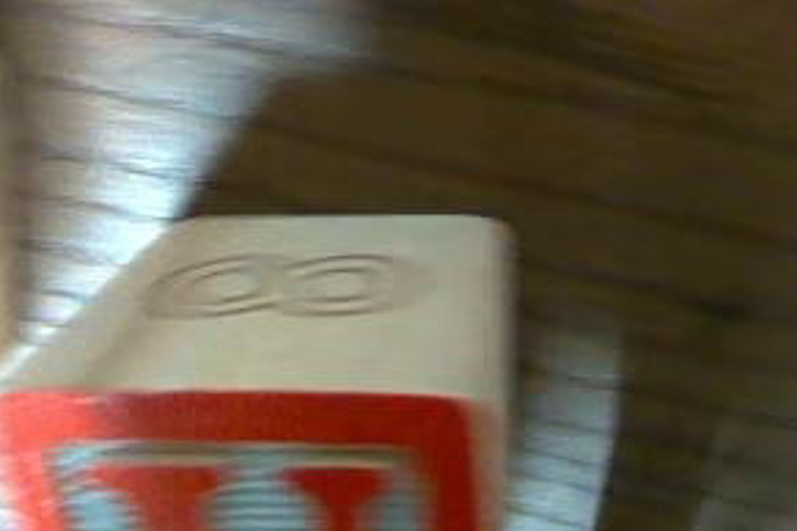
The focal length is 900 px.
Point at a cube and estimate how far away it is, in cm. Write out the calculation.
Position in the image: (245, 433)
Endpoints: (6, 484), (504, 484)
Size in pixels = 504 - 6 = 498 px
Physical size ≈ 3.0 cm
Distance from the camera = focal length * physical size / size in pixels = 900 * 3.0 / 498 = 5.4 cm
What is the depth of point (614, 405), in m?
0.084
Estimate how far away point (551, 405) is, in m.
0.084
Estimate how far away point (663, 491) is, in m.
0.088
